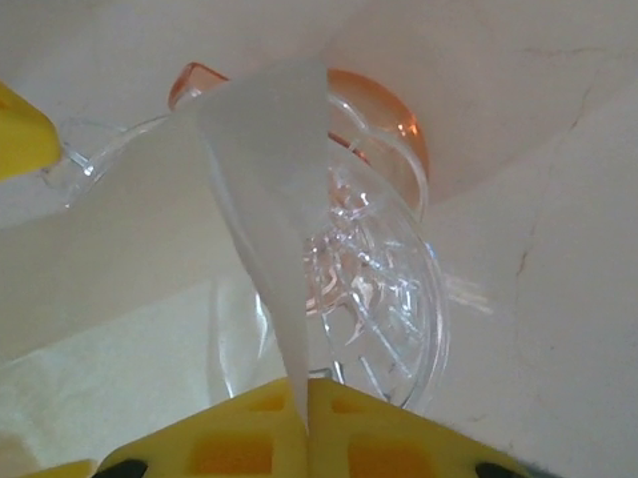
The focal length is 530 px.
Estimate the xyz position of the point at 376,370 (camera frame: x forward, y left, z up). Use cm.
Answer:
(31.0, -3.3, -7.7)

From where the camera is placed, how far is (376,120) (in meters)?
0.27

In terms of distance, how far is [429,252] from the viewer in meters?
0.29

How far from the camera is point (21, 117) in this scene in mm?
118

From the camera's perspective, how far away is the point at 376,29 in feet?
0.84

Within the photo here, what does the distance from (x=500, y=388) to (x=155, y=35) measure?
0.28m

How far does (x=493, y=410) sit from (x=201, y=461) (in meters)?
0.29

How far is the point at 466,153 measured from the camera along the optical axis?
10.60 inches

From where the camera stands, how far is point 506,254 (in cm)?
28.5

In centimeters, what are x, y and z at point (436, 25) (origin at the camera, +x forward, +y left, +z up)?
(25.0, -5.7, 10.3)

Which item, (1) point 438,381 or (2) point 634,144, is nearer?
(2) point 634,144

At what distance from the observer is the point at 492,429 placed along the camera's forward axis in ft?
1.07

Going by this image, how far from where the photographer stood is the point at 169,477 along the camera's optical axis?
61 mm

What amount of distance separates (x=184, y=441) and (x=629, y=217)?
0.27m

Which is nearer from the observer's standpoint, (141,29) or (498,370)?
(141,29)

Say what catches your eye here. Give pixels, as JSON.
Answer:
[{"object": "white coffee filter", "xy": [131, 284]}, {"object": "clear glass dripper", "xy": [392, 297]}]

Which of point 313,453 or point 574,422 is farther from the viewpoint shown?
point 574,422

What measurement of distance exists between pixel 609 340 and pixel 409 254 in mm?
120
